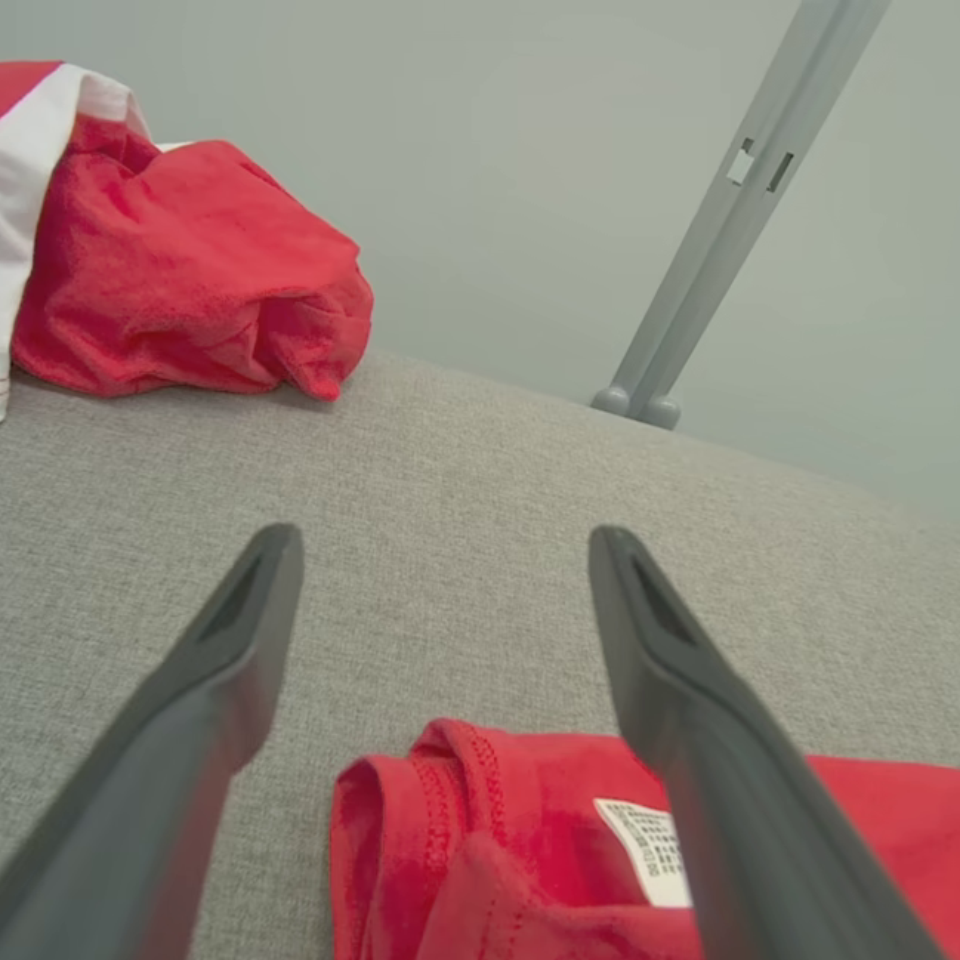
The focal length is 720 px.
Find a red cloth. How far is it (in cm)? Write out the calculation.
Location: (110, 261)
Endpoints: (89, 71), (112, 394)
Size in pixels = sqrt((112 - 89)^2 + (394 - 71)^2) = 324 px
Actual size ≈ 12.3 cm
Distance from the camera = focal length * actual size / size in pixels = 720 * 12.3 / 324 = 27.3 cm
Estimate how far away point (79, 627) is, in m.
0.205
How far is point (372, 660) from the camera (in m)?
0.224
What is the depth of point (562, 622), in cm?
26.2
